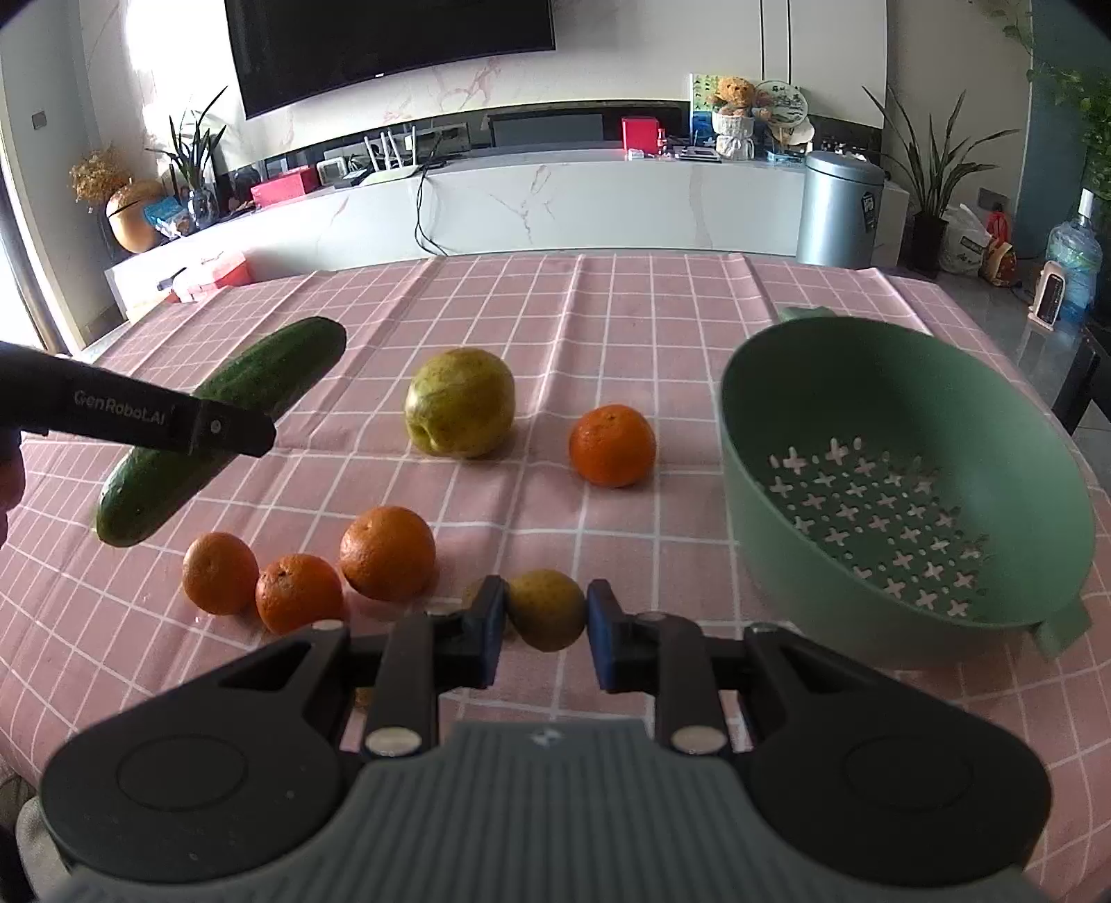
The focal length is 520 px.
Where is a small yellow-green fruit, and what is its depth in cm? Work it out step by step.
Location: (546, 608)
Endpoints: (543, 569), (550, 651)
Size in the image = sqrt((550 - 543)^2 + (651 - 569)^2) = 82 px
True size: about 2.3 cm
Distance = focal length * true size / size in the image = 520 * 2.3 / 82 = 14.6 cm
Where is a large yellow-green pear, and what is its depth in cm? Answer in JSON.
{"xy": [462, 403], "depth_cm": 27.4}
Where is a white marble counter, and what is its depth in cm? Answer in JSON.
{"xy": [556, 202], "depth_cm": 153.6}
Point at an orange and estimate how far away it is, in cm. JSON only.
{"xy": [613, 446], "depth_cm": 26.6}
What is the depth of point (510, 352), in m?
0.401
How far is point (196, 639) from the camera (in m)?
0.229
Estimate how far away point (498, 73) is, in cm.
143.1
